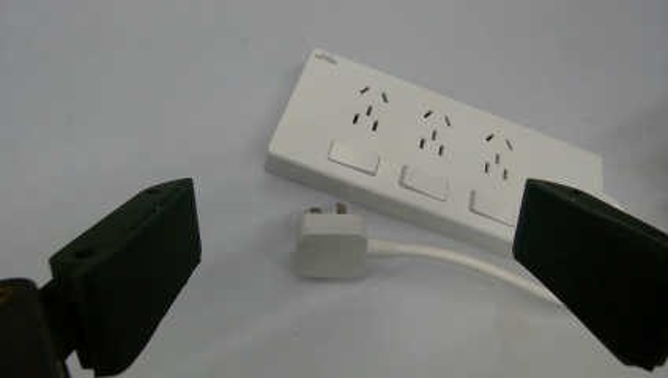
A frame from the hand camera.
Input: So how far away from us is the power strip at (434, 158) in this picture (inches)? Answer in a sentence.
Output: In this image, the depth of the power strip at (434, 158) is roughly 8.3 inches.
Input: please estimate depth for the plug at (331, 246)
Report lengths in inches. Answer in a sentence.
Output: In this image, the depth of the plug at (331, 246) is roughly 6.8 inches.
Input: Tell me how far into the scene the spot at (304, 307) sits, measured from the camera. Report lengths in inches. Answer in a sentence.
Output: The camera sees the spot at (304, 307) at a depth of 7.4 inches.
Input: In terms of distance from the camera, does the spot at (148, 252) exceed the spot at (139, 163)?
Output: No
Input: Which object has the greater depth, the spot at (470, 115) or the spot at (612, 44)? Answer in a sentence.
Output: Of the pair the spot at (470, 115) and the spot at (612, 44), the one farther out is the spot at (612, 44).
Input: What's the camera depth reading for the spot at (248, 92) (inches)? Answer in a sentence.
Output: From the look of it, the spot at (248, 92) is 9.2 inches from the camera.
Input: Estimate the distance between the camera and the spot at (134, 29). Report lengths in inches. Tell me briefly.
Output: The depth at the spot at (134, 29) is 9.3 inches.
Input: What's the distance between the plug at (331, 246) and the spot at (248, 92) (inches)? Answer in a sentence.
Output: The actual distance between the plug at (331, 246) and the spot at (248, 92) is close to 5.0 inches.
